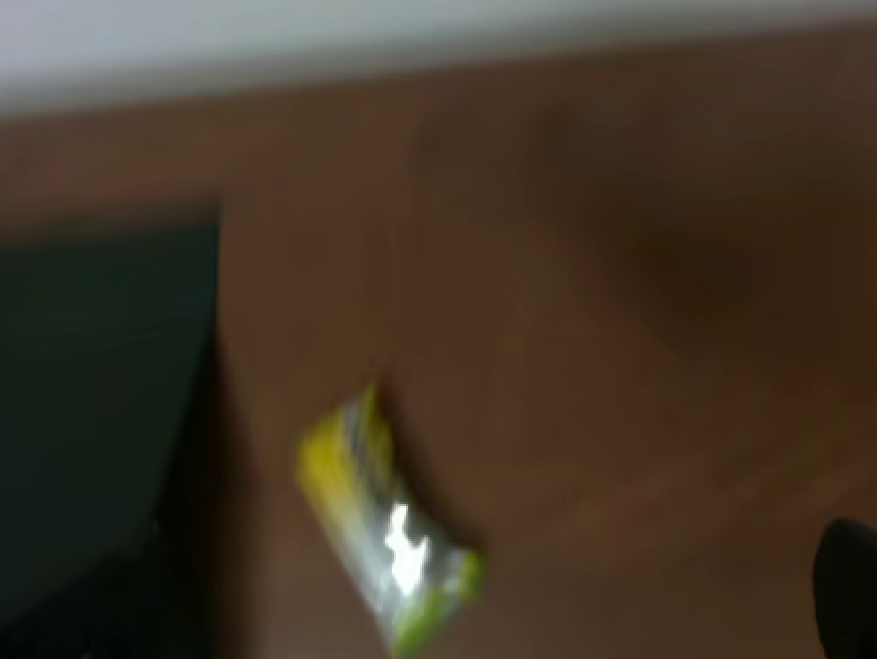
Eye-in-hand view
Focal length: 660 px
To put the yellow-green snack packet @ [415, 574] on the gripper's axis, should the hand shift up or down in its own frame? down
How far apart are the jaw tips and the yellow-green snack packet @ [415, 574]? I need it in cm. 27.4
